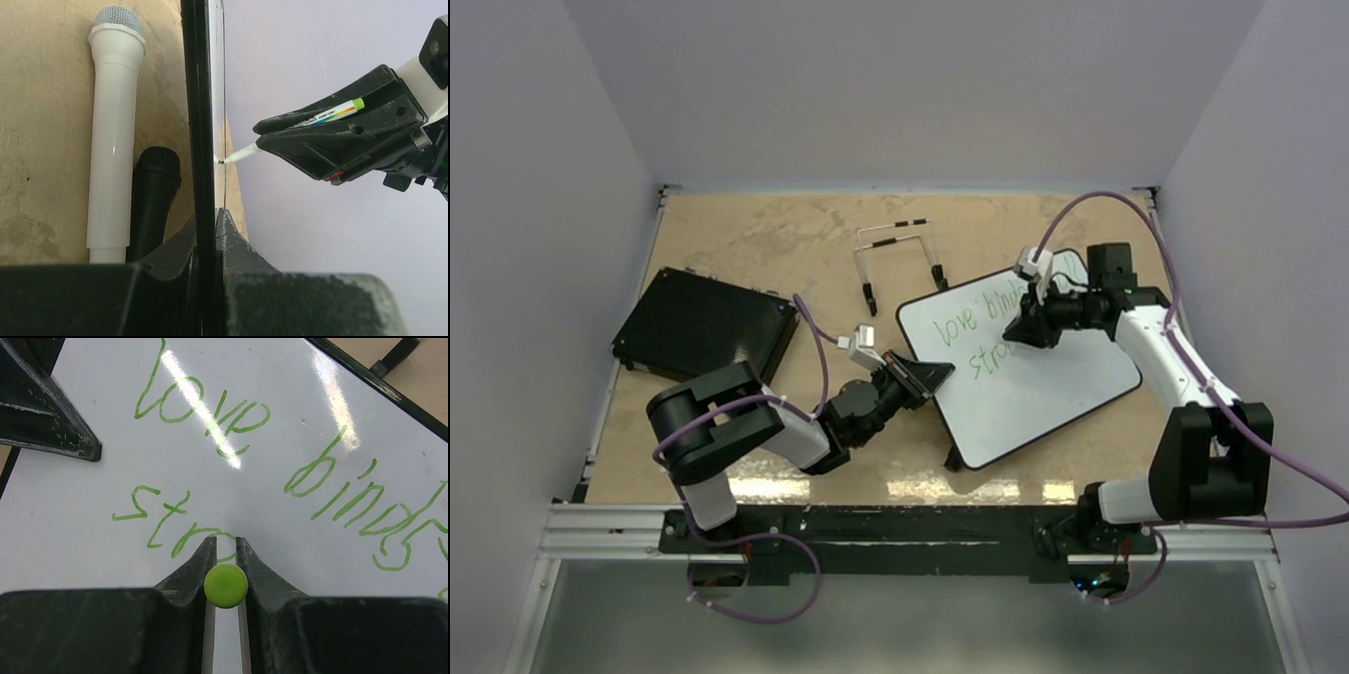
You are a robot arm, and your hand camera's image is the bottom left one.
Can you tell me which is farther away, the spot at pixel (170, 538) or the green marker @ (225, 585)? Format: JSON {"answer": "spot at pixel (170, 538)"}
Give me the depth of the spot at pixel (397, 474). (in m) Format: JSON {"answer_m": 0.152}
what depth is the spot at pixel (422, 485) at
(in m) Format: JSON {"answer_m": 0.151}
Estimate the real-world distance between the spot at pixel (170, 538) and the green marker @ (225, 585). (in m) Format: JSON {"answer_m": 0.113}
